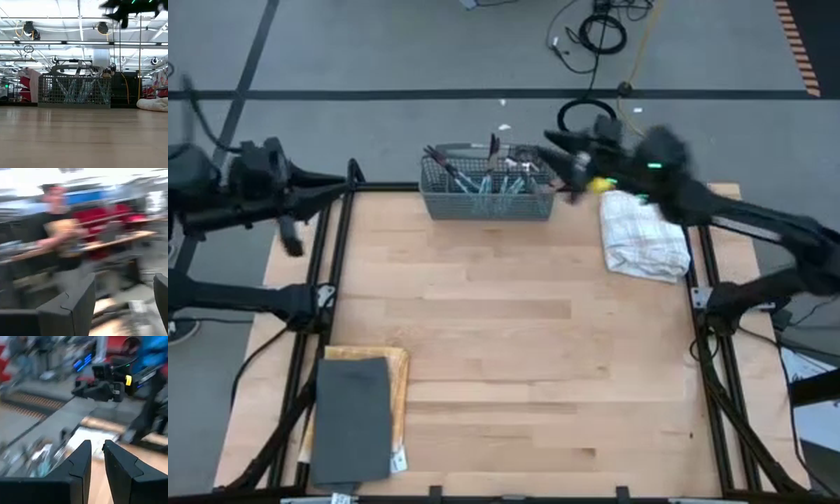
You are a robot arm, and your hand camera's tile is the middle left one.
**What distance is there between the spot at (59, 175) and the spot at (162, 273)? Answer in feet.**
10.4 ft

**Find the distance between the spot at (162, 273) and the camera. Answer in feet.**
8.9 ft

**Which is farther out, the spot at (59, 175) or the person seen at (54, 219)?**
the spot at (59, 175)

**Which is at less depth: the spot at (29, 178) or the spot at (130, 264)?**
the spot at (130, 264)

